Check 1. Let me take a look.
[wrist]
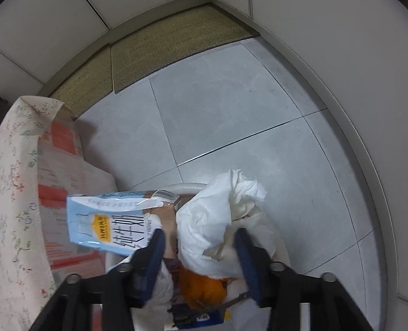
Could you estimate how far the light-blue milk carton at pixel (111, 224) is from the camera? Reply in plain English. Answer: Roughly 13.7 centimeters from the viewpoint.
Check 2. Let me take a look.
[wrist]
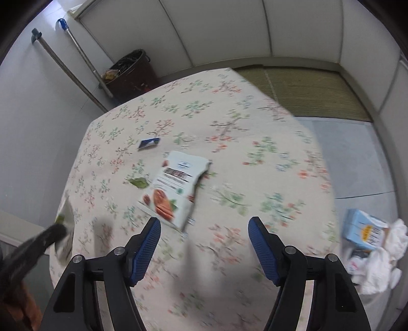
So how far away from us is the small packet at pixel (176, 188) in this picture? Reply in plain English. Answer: About 18.7 centimeters.
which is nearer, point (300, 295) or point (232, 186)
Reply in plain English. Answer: Point (300, 295) is closer to the camera.
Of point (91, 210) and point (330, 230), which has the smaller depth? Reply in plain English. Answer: Point (330, 230).
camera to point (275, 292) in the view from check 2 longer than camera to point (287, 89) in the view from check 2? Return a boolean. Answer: False
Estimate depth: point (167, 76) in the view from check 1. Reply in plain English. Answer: Somewhere near 45.3 centimeters.
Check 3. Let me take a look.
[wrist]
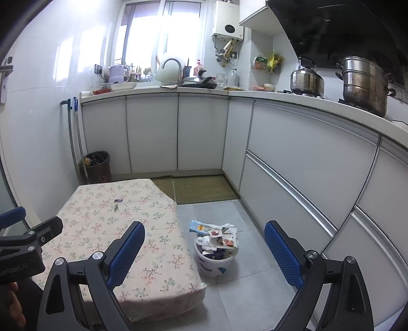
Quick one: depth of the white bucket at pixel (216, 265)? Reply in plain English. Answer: It's 54.2 centimeters away.
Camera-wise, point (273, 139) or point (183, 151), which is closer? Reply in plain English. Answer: Going with point (273, 139).
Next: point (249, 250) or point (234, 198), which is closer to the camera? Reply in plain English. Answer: That's point (249, 250).
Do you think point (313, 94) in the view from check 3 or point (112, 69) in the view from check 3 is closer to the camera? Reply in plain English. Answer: Point (313, 94) in the view from check 3, I think.
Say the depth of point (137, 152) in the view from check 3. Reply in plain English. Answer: Somewhere near 116.6 centimeters.
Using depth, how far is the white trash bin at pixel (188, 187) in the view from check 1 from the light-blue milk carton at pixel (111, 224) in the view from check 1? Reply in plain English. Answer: 7.6 centimeters or so.
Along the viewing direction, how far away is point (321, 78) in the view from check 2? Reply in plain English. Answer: Roughly 50.0 centimeters.
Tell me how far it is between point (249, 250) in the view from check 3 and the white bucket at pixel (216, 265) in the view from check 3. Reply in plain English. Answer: They're about 30.2 centimeters apart.
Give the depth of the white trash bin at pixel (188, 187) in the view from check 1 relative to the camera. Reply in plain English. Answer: About 16.1 centimeters from the camera.
